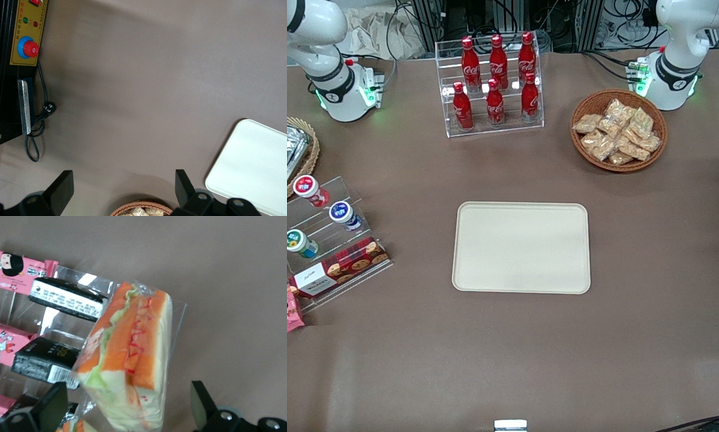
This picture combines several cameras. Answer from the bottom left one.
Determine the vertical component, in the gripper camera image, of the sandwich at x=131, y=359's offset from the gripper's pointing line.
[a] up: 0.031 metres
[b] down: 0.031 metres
[a] up: 0.031 metres
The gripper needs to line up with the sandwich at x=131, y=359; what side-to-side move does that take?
Right: 0.003 metres
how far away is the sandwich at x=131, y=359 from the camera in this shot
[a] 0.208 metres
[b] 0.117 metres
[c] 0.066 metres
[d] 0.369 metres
[b] 0.117 metres
